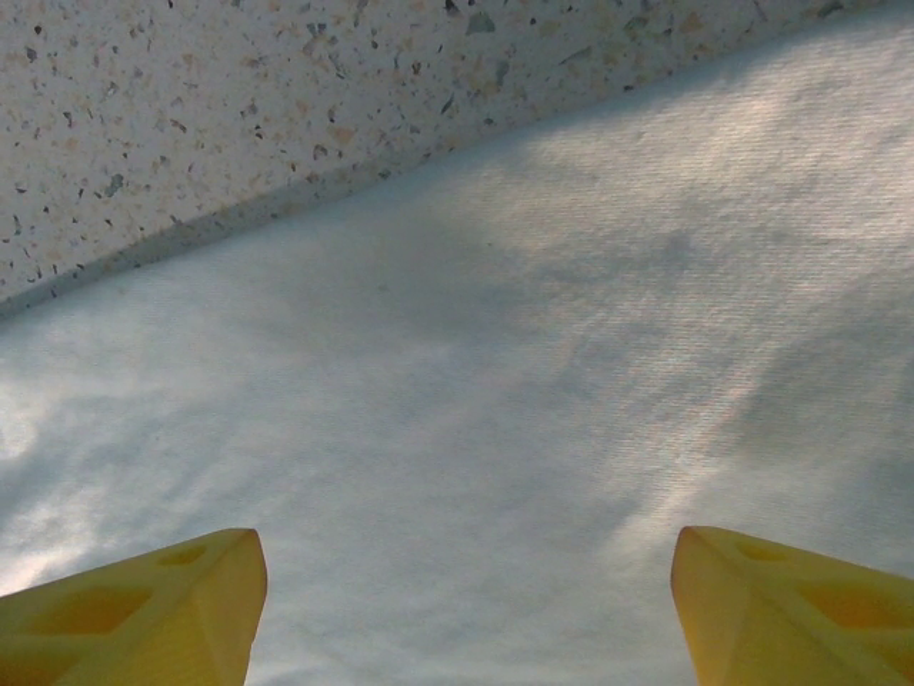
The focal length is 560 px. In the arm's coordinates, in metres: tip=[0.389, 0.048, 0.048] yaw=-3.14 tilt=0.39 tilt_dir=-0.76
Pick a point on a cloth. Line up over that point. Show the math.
Cloth: at (467, 385)
Spot straight below the gripper: (511, 471)
Offset right in the image: about -0.010 m
Offset up in the image: about 0.020 m
Image right, in the arm's axes = (cos(yaw), sin(yaw)) = (cos(-3.14), sin(-3.14)) = (-1.000, -0.002)
Image up, in the arm's axes = (-sin(yaw), cos(yaw)) = (0.002, -1.000)
Move = offset right * image right + offset up * image up = -0.010 * (-1.000, -0.002) + 0.020 * (0.002, -1.000) = (0.010, -0.020) m
Target = tip + move = (0.389, 0.048) + (0.010, -0.020) = (0.399, 0.028) m
Length of the move = sqrt(0.010^2 + (-0.020)^2) = 0.022 m
Lined up already (within 0.02 m)? 0.022 >= 0.02, so no
